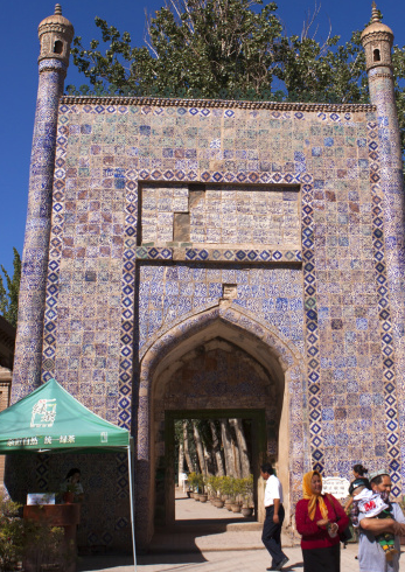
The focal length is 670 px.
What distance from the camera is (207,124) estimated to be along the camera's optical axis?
1220 cm

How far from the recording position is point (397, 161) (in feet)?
39.7

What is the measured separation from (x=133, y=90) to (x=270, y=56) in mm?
10009

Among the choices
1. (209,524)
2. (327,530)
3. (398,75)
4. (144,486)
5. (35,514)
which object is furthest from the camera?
(398,75)

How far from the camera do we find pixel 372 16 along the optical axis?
13.1 metres

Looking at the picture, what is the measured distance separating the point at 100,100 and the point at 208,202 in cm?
270

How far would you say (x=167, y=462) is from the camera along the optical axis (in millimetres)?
13624

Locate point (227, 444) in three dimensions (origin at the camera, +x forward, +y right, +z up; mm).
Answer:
(22830, 839, -5403)

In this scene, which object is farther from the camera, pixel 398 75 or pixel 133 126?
pixel 398 75

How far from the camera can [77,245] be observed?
37.7 ft

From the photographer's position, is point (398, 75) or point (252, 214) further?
point (398, 75)

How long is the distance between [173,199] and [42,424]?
193 inches

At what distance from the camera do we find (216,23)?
69.9 feet

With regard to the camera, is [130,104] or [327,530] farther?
[130,104]

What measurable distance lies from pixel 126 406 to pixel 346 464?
3.68 metres

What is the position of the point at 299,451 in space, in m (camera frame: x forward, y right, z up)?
(10.98, 1.60, -2.72)

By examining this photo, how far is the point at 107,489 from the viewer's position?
10477 millimetres

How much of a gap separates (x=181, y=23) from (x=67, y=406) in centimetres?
1797

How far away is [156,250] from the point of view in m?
11.5

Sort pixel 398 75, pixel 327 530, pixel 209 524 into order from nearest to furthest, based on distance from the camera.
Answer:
pixel 327 530, pixel 209 524, pixel 398 75

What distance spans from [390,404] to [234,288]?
128 inches

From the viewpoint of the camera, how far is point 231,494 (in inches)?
768

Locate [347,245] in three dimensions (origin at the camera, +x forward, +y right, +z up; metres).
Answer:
(11.78, 2.55, 0.71)
